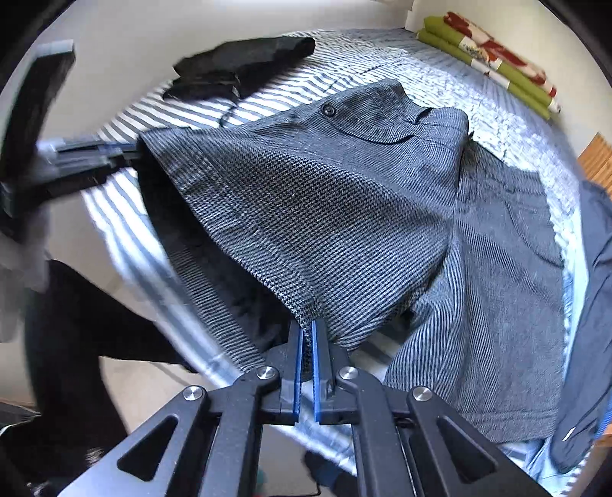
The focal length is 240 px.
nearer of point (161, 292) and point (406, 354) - point (406, 354)
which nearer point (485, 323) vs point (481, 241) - point (485, 323)
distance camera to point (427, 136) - 23.7 centimetres
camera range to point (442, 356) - 12.6 centimetres
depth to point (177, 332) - 17.0 centimetres
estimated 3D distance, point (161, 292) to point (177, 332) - 4.1 centimetres
